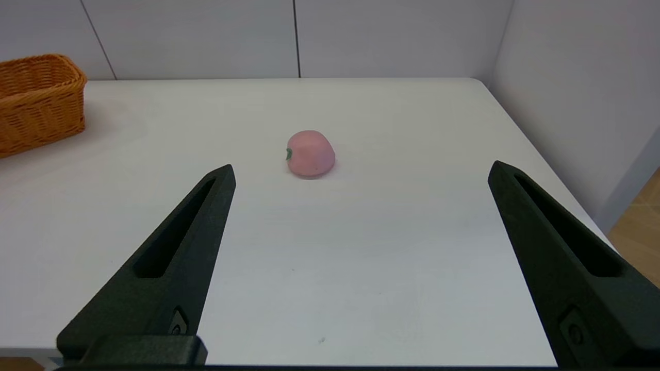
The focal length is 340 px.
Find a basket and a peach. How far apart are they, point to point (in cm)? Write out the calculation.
Basket: pixel (39, 100), depth ~ 46.6 cm
Peach: pixel (310, 153), depth ~ 42.7 cm
Offset in the image plane ~ 40.7 cm
Depth offset = 46.6 - 42.7 = 3.9 cm
Straight-line distance = sqrt(offset in the image plane**2 + depth offset**2) = sqrt(40.7**2 + 3.9**2) = 40.9 cm
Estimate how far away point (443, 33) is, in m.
0.598
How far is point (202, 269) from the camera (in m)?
0.092
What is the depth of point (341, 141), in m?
0.492
